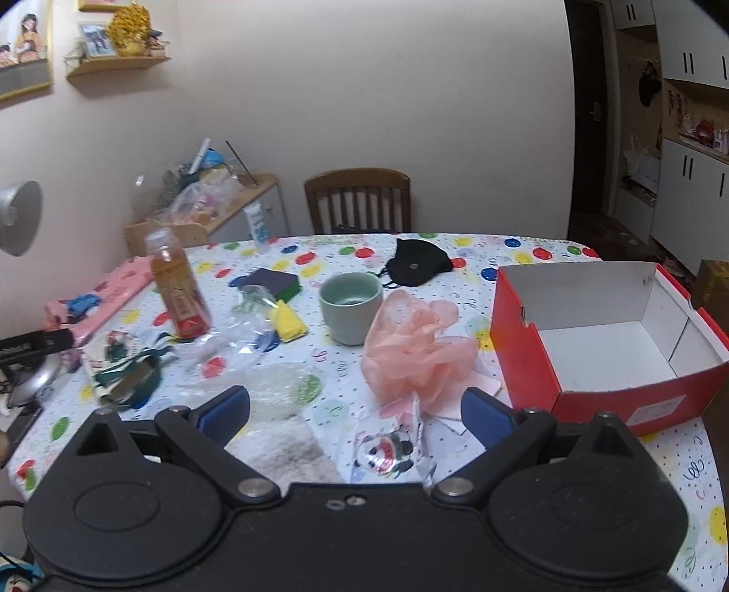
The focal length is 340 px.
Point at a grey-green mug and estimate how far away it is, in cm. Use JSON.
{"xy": [353, 309], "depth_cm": 42.1}
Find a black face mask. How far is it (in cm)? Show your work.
Position in the image: (416, 262)
Edge pixels: (386, 263), (452, 263)
Size in the image = 452 - 386 = 66 px
Physical size ≈ 11.9 cm
Distance = focal length * physical size / size in the image = 340 * 11.9 / 66 = 61.3 cm
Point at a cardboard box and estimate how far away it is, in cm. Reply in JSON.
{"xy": [601, 336], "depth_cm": 40.2}
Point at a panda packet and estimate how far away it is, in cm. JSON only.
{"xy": [388, 453], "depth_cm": 29.2}
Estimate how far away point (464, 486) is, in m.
0.056
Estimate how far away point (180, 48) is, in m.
1.006
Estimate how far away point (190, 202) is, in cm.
95.8
